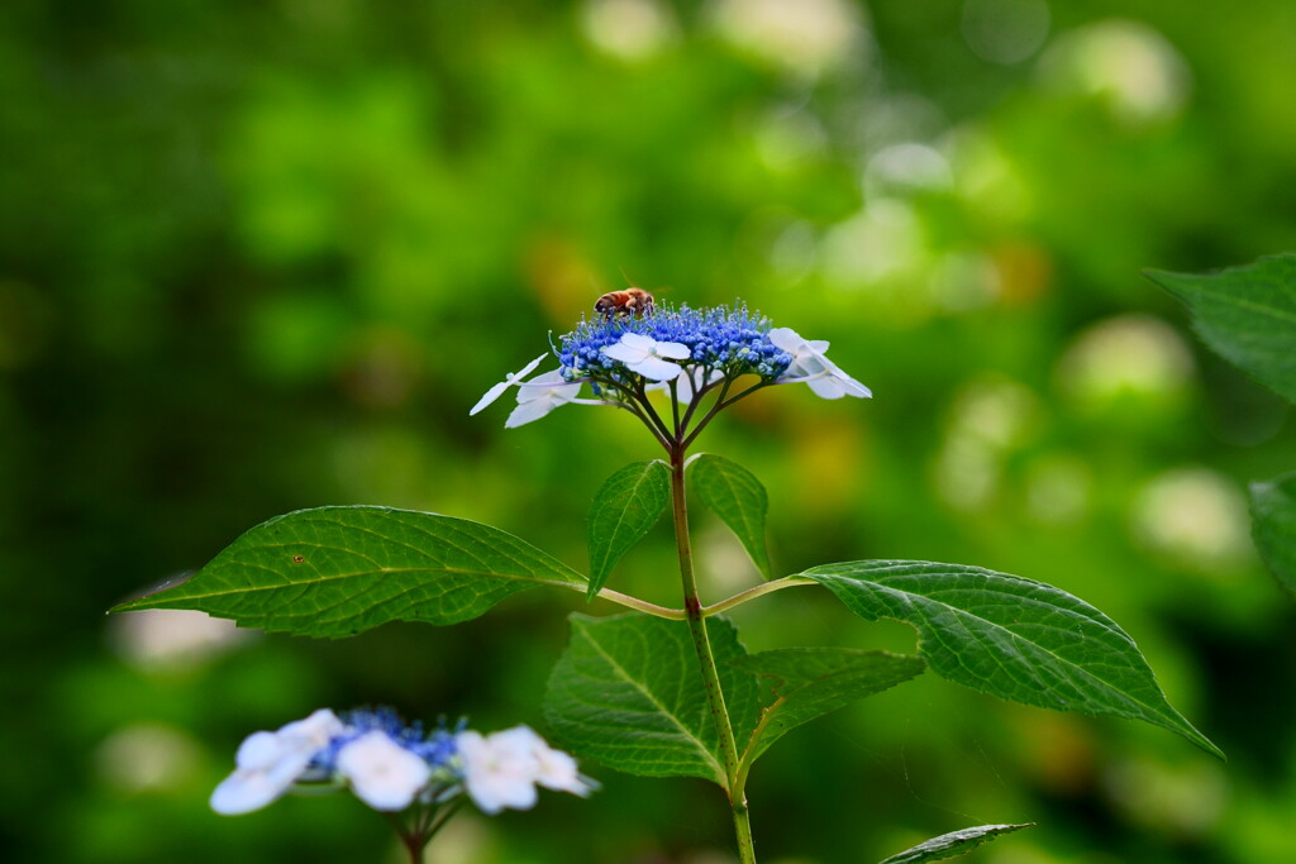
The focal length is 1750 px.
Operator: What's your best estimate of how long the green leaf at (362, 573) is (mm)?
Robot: Based on the photo, the length of the green leaf at (362, 573) is estimated at 94 mm.
